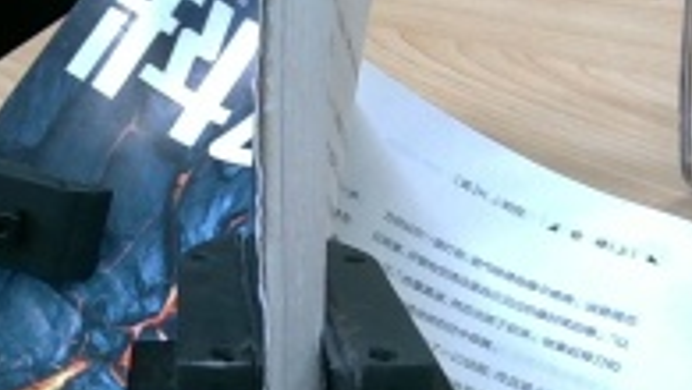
Compute the depth of the magazine @ (58, 342) in camera coordinates.
A) 5.5 centimeters
B) 11.7 centimeters
C) 8.0 centimeters
D) 17.0 centimeters
D
I need to know: is the loose inner page @ (537, 306) over 9 centimeters from the camera?
A) No
B) Yes
B
Is pixel (619, 30) in front of pixel (232, 54), as seen from the camera?
A) Yes
B) No
B
How much is the distance from the magazine @ (58, 342) to the loose inner page @ (537, 306)?
A) 33.5 centimeters
B) 20.3 centimeters
C) 12.3 centimeters
D) 55.2 centimeters
C
I need to know which is nearer the camera, pixel (303, 331) or pixel (47, 335).
A) pixel (303, 331)
B) pixel (47, 335)
A
